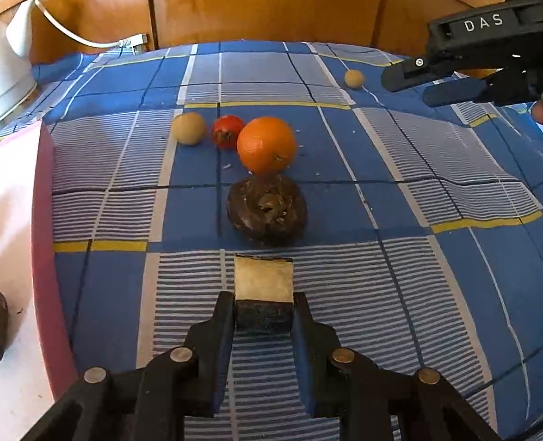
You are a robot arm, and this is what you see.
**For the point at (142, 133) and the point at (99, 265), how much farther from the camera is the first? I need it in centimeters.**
8.2

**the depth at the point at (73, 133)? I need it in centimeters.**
21.1

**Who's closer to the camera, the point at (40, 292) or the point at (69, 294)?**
point at (40, 292)

